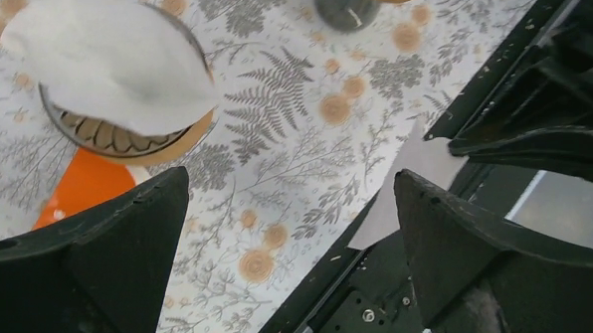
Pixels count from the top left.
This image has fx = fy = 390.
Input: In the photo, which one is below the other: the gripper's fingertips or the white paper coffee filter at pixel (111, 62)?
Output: the gripper's fingertips
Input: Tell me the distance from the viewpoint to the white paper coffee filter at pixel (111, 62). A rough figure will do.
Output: approx. 26 centimetres
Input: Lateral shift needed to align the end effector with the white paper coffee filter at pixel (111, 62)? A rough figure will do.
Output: left by 12 centimetres
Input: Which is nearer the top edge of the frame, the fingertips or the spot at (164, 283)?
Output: the fingertips
